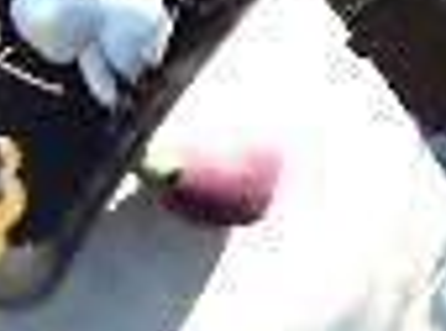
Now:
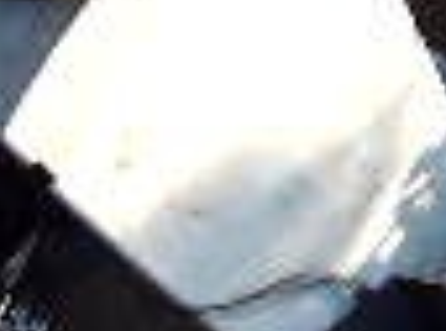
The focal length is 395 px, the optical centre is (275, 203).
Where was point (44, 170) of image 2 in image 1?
out of view
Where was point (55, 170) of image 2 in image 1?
out of view
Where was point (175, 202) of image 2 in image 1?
out of view
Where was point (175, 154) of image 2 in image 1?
out of view
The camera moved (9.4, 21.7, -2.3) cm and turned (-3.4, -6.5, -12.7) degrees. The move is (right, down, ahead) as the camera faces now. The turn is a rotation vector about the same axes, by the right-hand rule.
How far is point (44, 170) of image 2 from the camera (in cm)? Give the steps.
Match in image 1: out of view, so can't triangulate
Depth by eye: about 51.7 cm
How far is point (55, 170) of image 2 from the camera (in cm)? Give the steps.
Match in image 1: out of view, so can't triangulate
Depth by eye: about 50.9 cm
